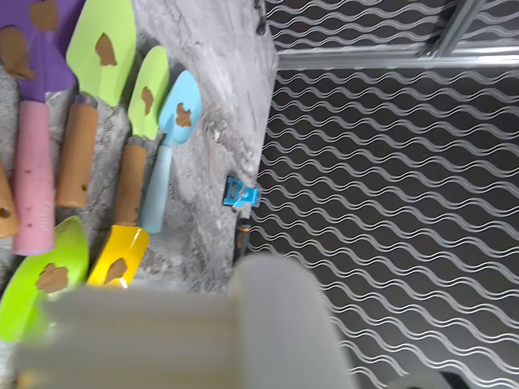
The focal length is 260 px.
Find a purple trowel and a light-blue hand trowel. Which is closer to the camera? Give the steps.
Purple trowel: at (40, 0), depth ~ 18.2 cm
Light-blue hand trowel: at (179, 114), depth ~ 35.6 cm
Comparison: 18.2 < 35.6
Closer: purple trowel
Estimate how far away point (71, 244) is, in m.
0.231
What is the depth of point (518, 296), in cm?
53.2
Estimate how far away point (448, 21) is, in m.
0.585
